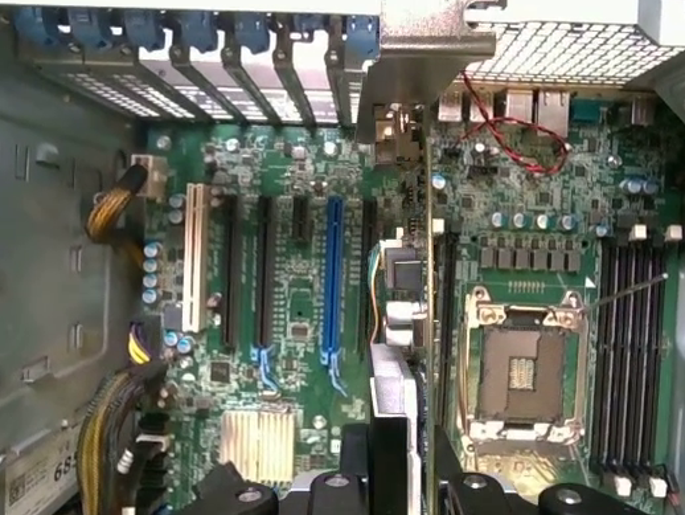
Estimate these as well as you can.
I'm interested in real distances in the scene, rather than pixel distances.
pixel column 310, row 201 distance from pixel column 304, row 8: 0.160 meters.
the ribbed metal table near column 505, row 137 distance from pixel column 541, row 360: No ribbed metal table visible.
